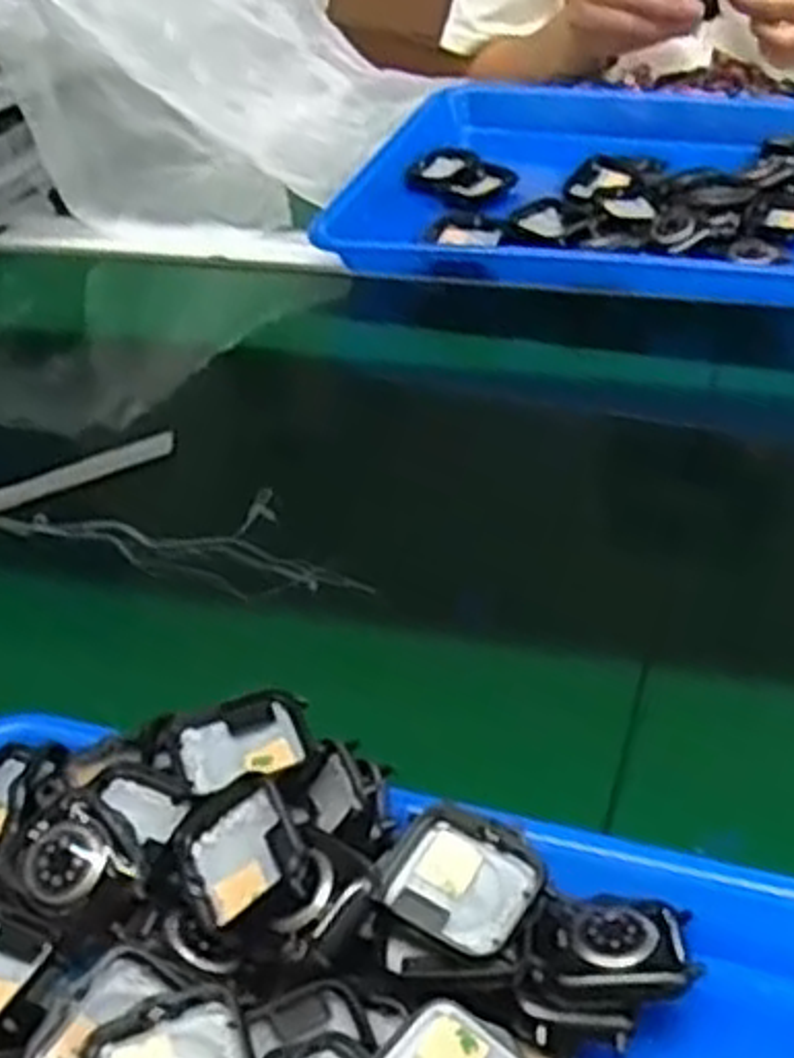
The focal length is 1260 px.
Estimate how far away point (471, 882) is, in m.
0.354
